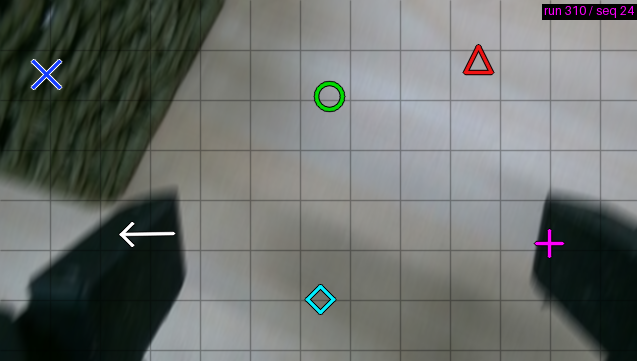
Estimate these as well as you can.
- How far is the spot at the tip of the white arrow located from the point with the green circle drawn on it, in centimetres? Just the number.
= 8.6
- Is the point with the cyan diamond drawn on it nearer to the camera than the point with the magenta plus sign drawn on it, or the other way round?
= point with the magenta plus sign drawn on it
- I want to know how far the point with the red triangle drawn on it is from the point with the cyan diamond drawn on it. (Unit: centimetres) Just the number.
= 9.5
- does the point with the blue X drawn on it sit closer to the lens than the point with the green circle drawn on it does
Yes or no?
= yes
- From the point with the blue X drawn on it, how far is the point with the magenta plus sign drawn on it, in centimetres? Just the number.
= 12.1
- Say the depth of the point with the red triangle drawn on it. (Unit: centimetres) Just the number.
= 13.7
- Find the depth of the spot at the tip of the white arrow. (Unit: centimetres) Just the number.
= 7.4
